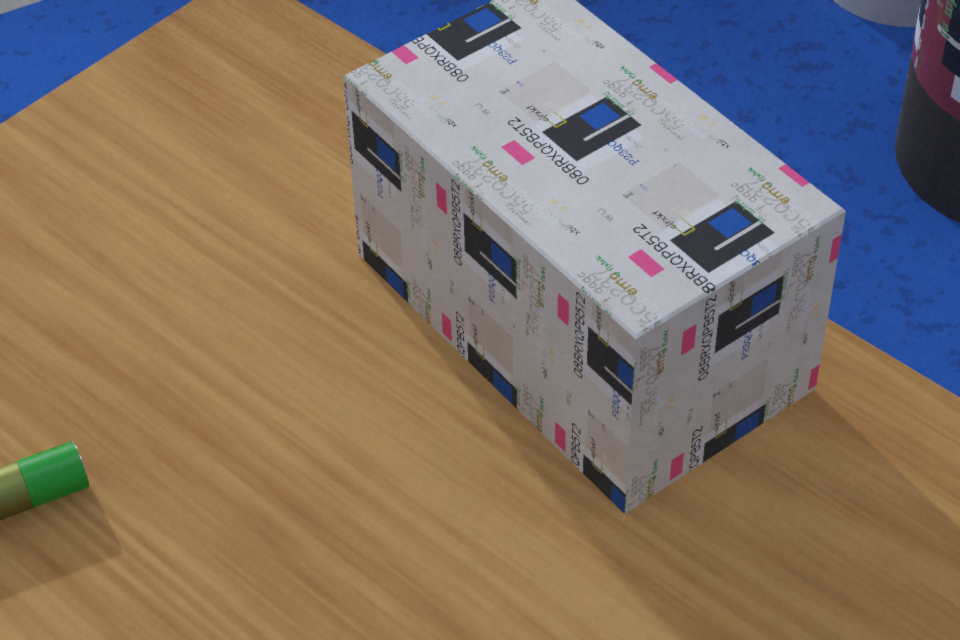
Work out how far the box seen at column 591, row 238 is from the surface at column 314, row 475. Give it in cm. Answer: 11.1 cm
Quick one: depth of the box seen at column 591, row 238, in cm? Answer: 53.3 cm
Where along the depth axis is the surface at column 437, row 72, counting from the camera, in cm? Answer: 57.9 cm
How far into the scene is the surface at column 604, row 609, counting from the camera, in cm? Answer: 54.5 cm
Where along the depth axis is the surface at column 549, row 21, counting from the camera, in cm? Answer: 59.4 cm
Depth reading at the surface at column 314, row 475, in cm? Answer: 57.8 cm
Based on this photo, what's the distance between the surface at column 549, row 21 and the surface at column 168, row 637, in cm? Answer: 21.0 cm
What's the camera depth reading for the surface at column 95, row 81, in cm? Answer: 69.5 cm
